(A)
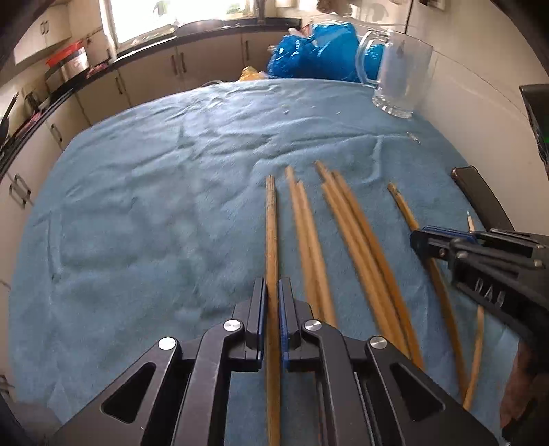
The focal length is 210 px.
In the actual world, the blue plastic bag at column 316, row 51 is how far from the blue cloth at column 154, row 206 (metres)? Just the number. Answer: 0.564
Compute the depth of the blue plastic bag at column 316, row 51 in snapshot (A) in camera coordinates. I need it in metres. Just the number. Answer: 0.408
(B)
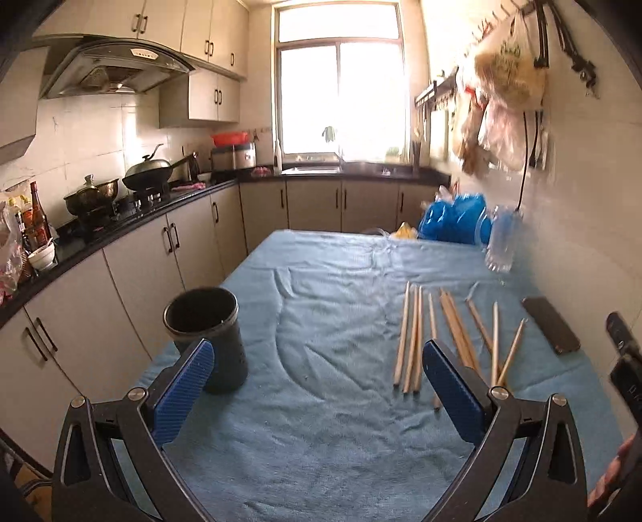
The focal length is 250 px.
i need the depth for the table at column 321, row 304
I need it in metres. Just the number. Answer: 0.403
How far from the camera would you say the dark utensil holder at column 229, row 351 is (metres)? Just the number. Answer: 0.228
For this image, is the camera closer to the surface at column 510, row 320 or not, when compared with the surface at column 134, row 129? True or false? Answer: True
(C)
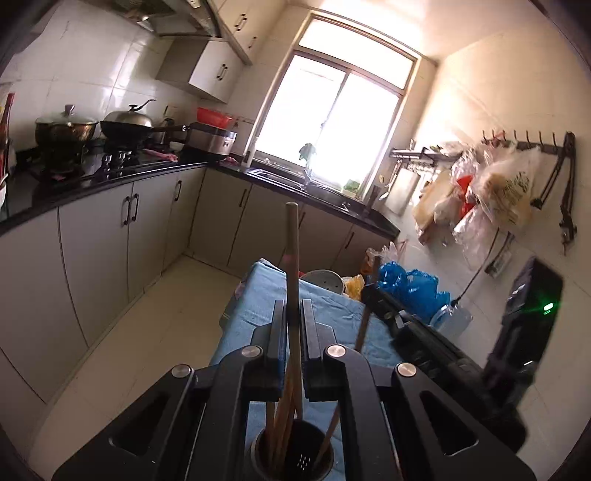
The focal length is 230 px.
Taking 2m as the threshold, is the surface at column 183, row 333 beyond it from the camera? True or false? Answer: False
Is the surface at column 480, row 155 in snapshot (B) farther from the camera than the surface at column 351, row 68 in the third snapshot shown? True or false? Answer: False
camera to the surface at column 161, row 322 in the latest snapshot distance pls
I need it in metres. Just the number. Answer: 1.055
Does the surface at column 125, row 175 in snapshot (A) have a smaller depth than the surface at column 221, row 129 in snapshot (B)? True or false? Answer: True
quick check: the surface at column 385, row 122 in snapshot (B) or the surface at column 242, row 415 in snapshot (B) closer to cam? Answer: surface at column 242, row 415 in snapshot (B)
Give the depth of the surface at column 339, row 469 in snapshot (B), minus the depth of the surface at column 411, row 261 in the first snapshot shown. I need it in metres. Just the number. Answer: 0.030
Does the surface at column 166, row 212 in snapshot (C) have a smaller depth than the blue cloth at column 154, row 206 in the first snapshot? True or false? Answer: False
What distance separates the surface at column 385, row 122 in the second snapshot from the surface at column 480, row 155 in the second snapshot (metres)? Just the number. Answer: 1.213
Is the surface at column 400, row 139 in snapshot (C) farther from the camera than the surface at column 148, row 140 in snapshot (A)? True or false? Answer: True
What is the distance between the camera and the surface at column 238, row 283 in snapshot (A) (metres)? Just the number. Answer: 0.129
